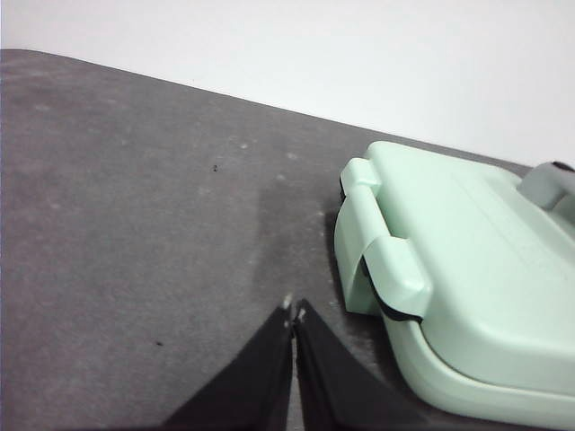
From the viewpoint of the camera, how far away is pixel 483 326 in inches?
8.20

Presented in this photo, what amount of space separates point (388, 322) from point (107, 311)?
179 mm

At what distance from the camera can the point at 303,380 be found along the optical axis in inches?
4.18

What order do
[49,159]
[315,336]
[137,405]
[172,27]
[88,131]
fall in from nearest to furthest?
[315,336]
[137,405]
[49,159]
[88,131]
[172,27]

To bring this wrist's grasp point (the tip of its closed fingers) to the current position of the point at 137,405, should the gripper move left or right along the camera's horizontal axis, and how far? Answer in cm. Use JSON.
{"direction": "left", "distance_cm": 8.2}

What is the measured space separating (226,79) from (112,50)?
0.579 ft

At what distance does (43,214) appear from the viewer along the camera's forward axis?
1.036 feet

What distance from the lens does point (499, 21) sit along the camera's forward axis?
64.7 centimetres

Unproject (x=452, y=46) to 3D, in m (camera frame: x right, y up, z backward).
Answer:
(0.256, 0.275, -0.664)

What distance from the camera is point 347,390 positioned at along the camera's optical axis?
7.5 centimetres

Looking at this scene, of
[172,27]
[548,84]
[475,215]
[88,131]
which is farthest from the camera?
[548,84]

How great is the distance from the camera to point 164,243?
323 millimetres

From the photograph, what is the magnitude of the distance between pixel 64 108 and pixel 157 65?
211 mm

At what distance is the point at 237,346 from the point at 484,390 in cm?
14.4

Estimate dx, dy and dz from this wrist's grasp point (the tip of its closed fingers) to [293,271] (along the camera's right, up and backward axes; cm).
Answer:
(-0.2, -1.6, -21.2)

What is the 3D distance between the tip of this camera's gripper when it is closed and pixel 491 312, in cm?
13.8

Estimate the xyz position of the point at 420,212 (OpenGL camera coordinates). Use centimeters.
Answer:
(9.0, 0.2, -29.0)

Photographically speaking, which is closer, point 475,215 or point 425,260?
point 425,260

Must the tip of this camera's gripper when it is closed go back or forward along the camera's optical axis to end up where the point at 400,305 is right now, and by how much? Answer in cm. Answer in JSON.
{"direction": "forward", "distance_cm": 11.3}

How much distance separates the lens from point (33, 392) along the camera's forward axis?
0.667 feet

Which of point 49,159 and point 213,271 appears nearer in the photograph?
point 213,271

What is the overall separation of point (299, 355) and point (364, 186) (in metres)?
0.244

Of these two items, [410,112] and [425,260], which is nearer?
[425,260]

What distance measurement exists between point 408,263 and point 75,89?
0.500 m

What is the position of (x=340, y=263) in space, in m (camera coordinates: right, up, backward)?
(0.038, -0.039, -0.334)

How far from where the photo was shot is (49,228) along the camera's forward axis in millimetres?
304

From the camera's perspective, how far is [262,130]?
0.586m
